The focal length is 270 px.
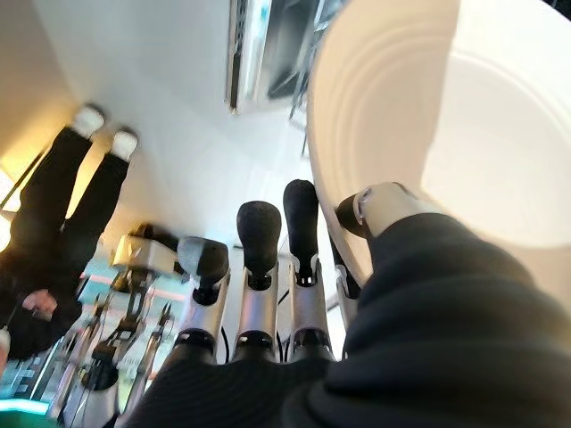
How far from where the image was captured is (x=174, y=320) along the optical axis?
1.897 m

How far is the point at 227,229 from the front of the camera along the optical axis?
1.873 meters

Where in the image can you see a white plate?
(500, 117)

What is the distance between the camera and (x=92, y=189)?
1.302 meters
